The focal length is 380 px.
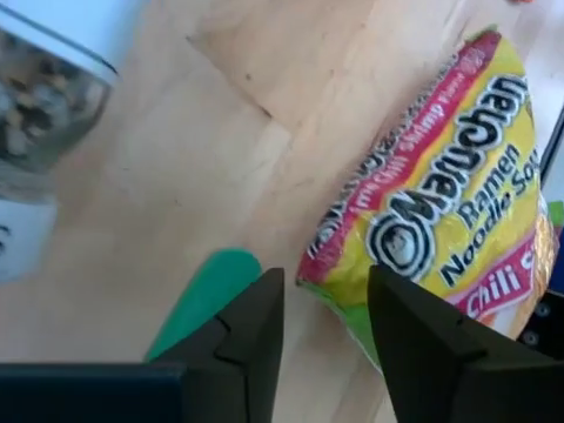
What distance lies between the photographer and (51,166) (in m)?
0.056

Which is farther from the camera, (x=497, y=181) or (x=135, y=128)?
(x=497, y=181)

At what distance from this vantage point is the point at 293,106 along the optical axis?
0.125 metres

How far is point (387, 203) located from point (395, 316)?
0.139 feet

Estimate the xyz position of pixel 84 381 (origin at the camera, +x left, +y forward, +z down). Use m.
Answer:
(0.019, 0.036, 0.016)

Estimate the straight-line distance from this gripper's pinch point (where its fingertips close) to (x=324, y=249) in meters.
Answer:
0.011

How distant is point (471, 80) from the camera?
0.456 feet

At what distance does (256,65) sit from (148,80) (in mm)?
33

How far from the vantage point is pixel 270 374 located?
0.082 m

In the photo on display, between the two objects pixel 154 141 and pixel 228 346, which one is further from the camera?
pixel 154 141

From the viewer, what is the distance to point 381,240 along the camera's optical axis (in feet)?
0.370

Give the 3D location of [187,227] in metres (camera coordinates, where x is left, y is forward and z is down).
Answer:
(0.027, 0.111, 0.005)

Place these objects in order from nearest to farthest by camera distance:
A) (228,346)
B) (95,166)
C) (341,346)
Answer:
(228,346), (95,166), (341,346)

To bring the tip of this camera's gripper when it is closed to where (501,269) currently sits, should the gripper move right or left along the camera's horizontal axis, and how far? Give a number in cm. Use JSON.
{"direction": "right", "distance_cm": 6.1}

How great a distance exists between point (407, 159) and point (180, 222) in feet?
0.252

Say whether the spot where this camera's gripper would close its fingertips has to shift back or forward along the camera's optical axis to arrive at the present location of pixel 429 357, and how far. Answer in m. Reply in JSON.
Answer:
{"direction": "back", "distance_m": 0.041}

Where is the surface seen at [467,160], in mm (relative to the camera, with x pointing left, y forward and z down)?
(-61, 123, -17)

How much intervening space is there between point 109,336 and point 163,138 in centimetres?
5.5

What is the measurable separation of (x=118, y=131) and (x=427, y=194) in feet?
0.294

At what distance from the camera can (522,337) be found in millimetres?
214

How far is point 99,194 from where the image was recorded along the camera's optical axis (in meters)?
0.095

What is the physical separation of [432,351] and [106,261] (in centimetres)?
8.0

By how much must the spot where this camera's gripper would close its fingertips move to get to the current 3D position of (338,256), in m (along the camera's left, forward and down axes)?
(-0.003, 0.003, -0.007)

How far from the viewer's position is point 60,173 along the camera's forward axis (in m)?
0.089

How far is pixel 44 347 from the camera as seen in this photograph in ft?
0.307

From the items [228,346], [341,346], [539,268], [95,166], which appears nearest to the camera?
[228,346]
